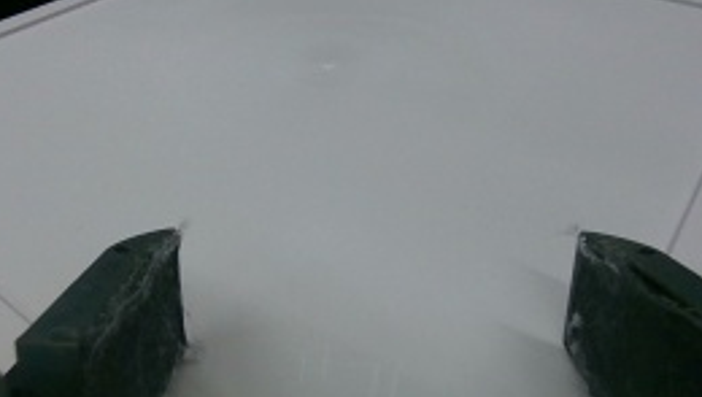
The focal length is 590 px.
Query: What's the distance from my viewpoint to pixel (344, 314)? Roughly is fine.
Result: Approx. 0.10 m.
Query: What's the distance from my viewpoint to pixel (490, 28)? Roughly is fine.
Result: Approx. 0.22 m.
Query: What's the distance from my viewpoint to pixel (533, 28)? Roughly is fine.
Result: Approx. 0.22 m.
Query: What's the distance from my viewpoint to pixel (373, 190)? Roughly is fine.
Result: Approx. 0.13 m.
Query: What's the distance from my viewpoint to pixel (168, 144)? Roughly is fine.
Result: Approx. 0.16 m.
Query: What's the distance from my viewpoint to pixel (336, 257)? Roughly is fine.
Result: Approx. 0.11 m.
